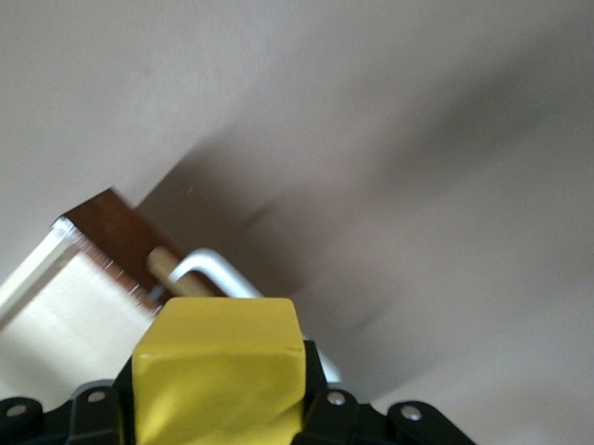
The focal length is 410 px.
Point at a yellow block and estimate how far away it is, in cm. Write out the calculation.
Pixel: (220, 368)
Edge pixels: (133, 381), (304, 381)
Span in the image = 304 - 133 = 171 px
Actual span ≈ 5.0 cm
Distance from the camera = focal length × actual span / span in the image = 410 × 5.0 / 171 = 12.0 cm
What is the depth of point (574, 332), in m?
0.411
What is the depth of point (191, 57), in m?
0.375
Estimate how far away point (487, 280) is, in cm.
40.6
